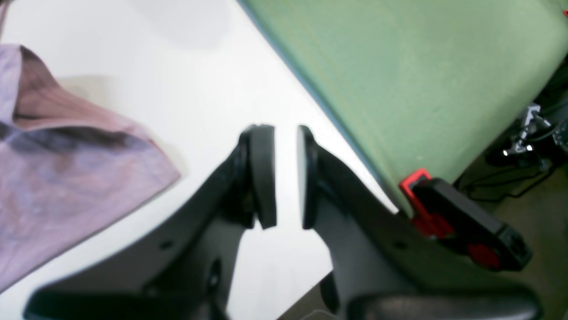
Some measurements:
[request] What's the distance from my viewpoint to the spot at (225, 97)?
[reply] around 8.3 in
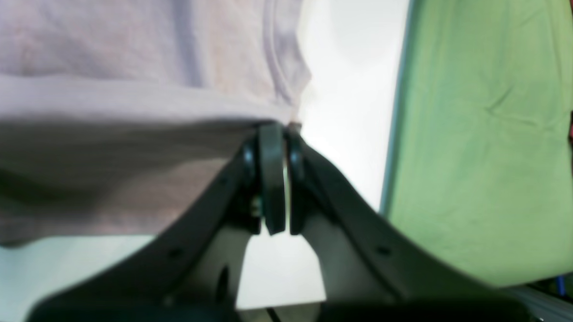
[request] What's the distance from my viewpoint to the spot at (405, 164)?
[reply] around 10.4 in
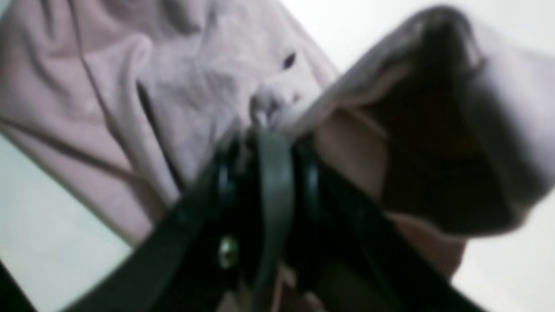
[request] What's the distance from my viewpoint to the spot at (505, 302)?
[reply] around 11.2 in
